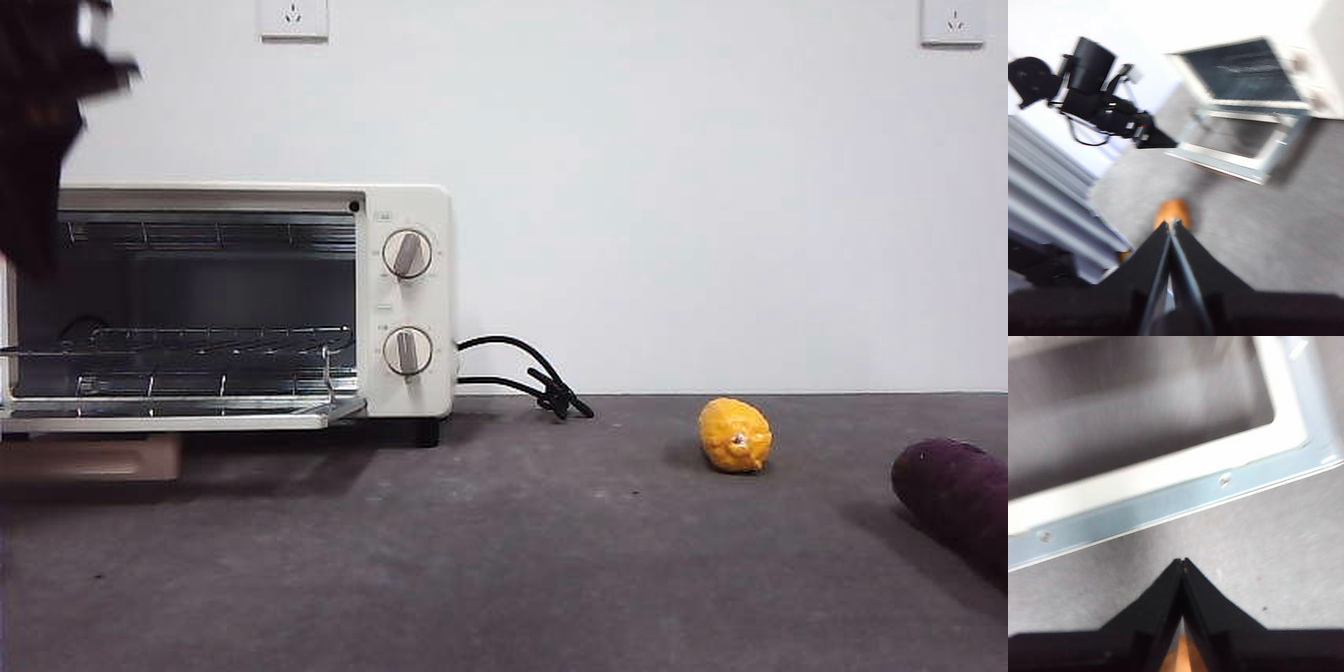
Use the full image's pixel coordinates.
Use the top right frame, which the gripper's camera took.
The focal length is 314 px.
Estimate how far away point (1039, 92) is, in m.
0.448
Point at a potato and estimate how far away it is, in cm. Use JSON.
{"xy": [1173, 212], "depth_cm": 58.1}
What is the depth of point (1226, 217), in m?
0.566
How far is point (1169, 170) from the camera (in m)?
0.771
